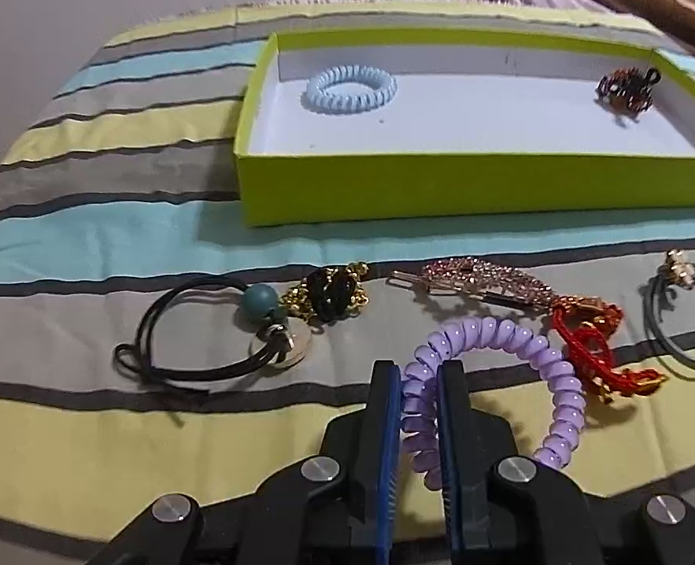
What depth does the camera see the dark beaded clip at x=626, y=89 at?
~257mm
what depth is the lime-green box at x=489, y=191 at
~190mm
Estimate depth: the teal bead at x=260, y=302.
~166mm
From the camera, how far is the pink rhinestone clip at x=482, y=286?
~175mm
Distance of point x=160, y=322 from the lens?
~170mm
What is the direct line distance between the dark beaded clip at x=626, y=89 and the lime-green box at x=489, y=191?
~163mm
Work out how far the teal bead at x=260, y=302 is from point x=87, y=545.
~102mm
